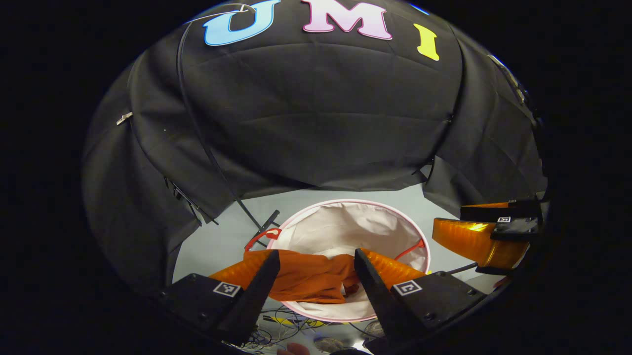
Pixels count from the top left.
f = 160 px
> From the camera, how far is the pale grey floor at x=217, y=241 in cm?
~82.0 cm.
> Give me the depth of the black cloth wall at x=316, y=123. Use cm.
~58.7 cm.
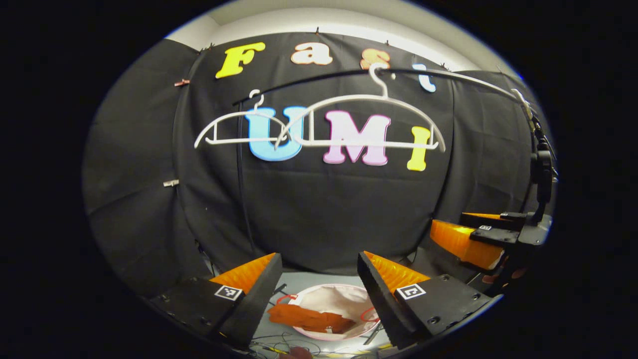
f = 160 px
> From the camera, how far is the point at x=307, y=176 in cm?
~80.7 cm.
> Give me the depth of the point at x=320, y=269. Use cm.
~100.2 cm.
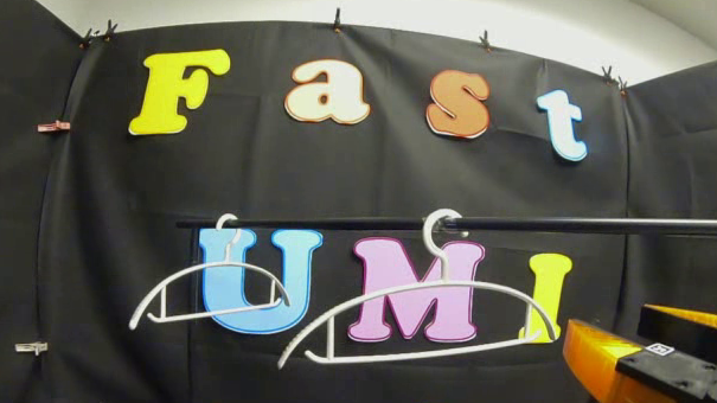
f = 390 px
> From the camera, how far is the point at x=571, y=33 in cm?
~125.5 cm.
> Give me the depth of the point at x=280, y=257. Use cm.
~94.0 cm.
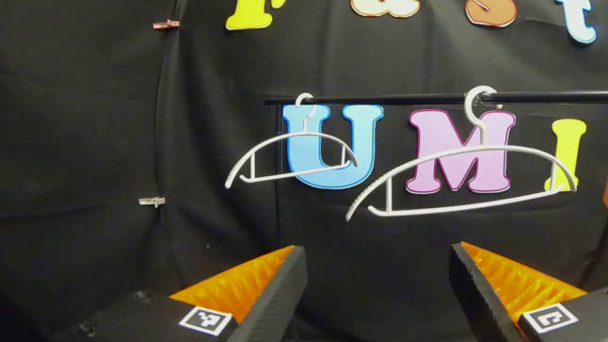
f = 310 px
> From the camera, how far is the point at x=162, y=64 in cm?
~100.1 cm.
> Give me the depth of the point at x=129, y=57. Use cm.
~84.7 cm.
